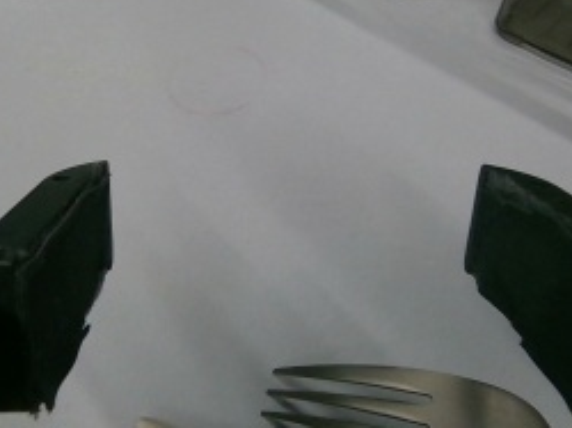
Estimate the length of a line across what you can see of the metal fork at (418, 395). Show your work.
Physical span: about 5.8 cm
Edge pixels: (271, 395), (518, 395)
Span in the image = 518 - 271 = 247 px
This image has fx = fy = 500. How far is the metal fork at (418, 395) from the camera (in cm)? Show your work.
Distance = focal length * physical span / span in the image = 500 * 5.8 / 247 = 11.7 cm
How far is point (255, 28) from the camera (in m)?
0.21
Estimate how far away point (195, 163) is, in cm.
17.1
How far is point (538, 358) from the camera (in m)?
0.08
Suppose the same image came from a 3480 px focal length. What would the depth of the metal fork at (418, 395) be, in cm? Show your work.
Distance = focal length * physical span / span in the image = 3480 * 5.8 / 247 = 81.7 cm
